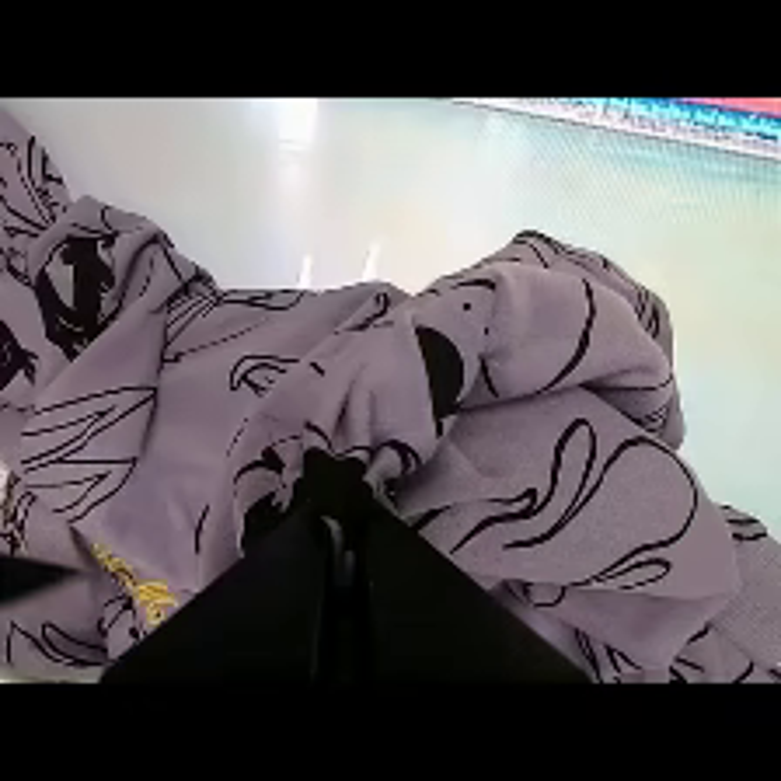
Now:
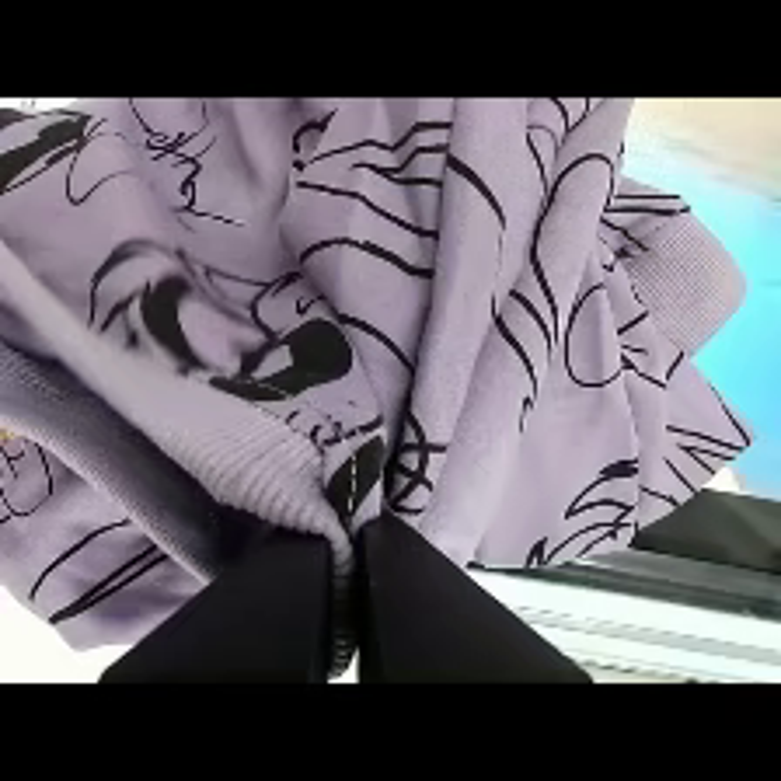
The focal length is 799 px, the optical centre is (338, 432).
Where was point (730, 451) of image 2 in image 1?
out of view
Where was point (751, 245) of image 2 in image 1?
out of view
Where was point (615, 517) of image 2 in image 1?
out of view
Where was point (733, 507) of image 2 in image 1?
out of view
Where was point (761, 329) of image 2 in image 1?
out of view
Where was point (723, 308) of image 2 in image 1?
out of view
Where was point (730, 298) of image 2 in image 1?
out of view
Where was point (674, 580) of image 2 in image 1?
out of view
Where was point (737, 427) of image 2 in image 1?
out of view
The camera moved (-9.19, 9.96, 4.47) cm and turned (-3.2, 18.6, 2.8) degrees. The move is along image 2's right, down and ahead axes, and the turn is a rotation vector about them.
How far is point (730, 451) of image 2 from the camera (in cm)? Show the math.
Same point in image 1: out of view, so can't triangulate
Depth ~ 35.9 cm
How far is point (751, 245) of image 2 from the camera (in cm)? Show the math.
Same point in image 1: out of view, so can't triangulate
Depth ~ 34.8 cm
